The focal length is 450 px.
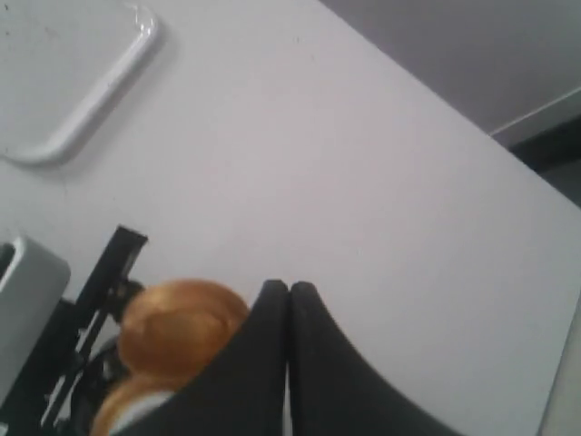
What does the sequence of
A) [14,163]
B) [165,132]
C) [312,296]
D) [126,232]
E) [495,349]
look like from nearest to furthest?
[312,296], [126,232], [14,163], [165,132], [495,349]

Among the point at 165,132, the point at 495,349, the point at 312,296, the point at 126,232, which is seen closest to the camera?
the point at 312,296

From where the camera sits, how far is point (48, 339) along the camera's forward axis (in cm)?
22.6

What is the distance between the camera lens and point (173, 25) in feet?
1.468

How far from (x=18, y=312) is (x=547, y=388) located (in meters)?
0.491

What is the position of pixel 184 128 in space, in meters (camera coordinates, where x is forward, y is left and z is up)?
(0.418, 0.097, 0.066)

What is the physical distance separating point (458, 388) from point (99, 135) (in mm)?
403

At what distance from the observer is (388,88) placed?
509 mm

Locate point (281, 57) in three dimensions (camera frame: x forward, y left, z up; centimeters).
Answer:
(47.7, 0.7, 15.1)

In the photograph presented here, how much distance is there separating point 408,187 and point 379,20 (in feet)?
0.847

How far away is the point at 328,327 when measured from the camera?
0.093m

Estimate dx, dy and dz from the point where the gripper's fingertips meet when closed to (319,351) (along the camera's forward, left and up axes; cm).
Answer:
(-3.7, -0.6, 0.4)

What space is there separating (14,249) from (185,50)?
315mm

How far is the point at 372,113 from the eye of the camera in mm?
491

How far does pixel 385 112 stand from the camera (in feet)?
1.630

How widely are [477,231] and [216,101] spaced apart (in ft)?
1.015

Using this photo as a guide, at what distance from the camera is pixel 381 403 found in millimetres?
67

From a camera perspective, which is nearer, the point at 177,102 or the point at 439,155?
the point at 177,102

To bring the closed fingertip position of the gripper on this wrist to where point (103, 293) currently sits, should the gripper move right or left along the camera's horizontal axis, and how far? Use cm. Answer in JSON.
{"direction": "left", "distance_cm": 10.1}

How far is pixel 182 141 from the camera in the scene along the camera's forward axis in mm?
413

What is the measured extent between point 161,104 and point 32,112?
0.344ft

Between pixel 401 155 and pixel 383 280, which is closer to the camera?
pixel 383 280

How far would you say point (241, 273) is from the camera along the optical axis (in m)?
0.393

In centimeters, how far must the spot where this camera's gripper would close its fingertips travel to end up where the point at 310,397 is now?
5.1

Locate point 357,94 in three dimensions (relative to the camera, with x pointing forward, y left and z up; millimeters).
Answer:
(492, -75, 115)

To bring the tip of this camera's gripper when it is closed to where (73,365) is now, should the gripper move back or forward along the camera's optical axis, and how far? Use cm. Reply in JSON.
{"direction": "forward", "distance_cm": 11.7}

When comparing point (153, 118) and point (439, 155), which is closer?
point (153, 118)
